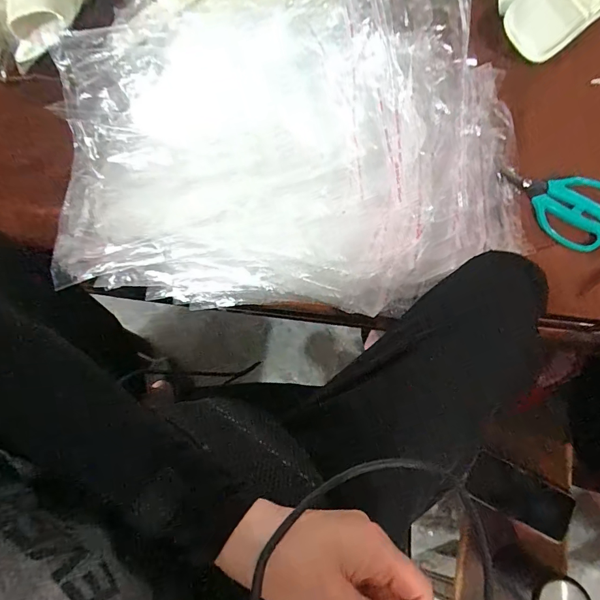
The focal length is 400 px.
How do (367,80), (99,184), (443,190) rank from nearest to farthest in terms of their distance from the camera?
(443,190) < (367,80) < (99,184)

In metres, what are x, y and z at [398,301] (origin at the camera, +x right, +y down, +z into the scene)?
(0.106, 0.004, 0.415)

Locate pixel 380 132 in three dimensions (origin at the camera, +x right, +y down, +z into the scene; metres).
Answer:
(0.097, -0.188, 0.475)

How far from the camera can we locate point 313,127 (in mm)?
504

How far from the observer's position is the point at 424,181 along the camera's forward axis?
1.488 feet

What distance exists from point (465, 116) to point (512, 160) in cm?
8.3

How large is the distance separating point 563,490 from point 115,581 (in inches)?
25.34

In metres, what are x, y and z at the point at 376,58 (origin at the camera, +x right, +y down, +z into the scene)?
(0.088, -0.261, 0.464)

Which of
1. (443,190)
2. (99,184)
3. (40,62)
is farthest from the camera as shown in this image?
(40,62)

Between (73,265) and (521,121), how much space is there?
0.570 metres

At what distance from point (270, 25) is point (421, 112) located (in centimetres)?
20.5

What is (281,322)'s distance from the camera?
126.6cm

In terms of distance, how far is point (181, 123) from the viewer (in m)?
0.627

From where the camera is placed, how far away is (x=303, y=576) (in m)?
0.201

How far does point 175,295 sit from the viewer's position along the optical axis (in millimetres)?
512

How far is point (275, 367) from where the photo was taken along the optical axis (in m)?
1.278

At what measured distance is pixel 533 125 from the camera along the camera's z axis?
512mm

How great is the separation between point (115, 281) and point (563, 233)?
1.770ft

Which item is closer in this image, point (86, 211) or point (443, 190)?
point (443, 190)

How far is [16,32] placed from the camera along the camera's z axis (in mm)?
720

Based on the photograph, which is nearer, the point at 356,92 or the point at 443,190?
the point at 443,190

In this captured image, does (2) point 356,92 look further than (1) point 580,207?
Yes

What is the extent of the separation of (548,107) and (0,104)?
86.4cm
